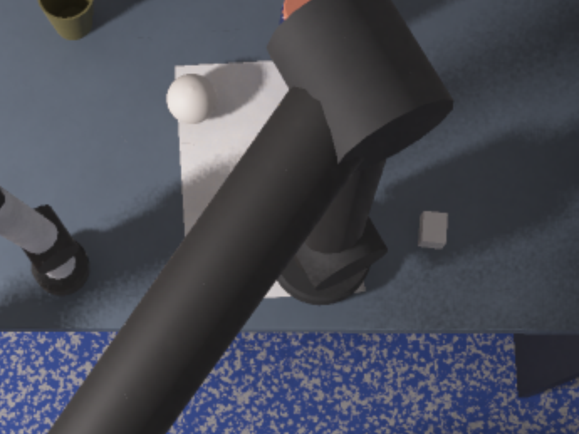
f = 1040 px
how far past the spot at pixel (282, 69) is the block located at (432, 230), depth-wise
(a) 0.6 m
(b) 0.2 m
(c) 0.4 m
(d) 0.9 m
a
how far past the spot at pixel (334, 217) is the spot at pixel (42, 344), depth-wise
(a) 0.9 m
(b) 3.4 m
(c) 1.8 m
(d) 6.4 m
a
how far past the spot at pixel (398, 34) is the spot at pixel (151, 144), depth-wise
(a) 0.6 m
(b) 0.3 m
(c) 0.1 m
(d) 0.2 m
a
